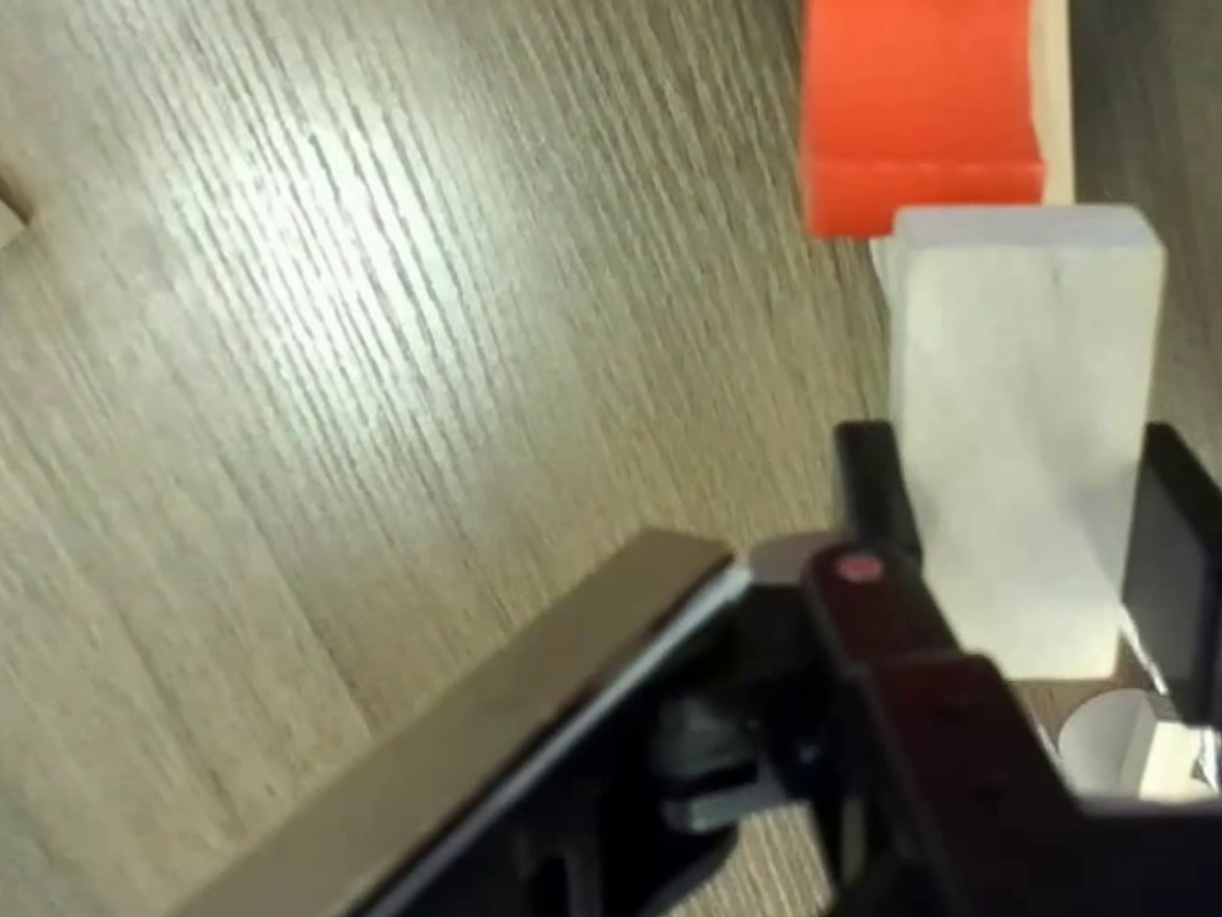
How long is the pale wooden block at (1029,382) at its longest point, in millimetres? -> 60 millimetres or so.
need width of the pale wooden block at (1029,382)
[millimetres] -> 29 millimetres wide.
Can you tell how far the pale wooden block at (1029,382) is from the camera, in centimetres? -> The pale wooden block at (1029,382) sits about 15.4 centimetres away.
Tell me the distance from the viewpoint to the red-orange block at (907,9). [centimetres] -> It's roughly 16.7 centimetres from the lens.
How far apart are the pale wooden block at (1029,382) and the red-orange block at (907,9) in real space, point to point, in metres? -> About 0.051 metres.
